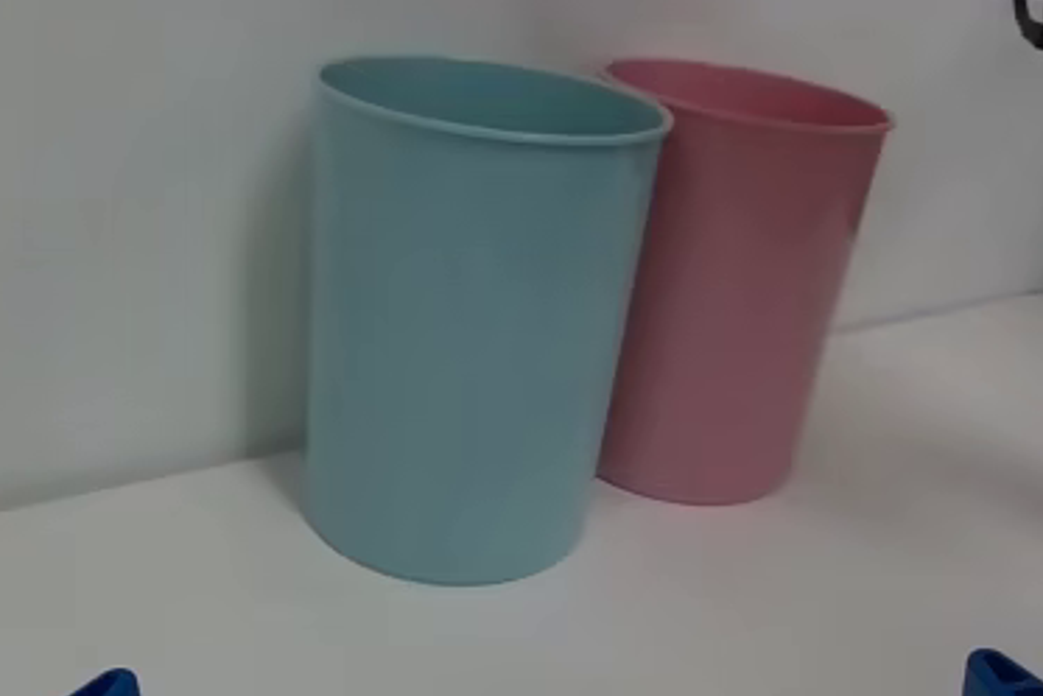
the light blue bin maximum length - 26.0 centimeters
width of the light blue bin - 13.6 centimeters
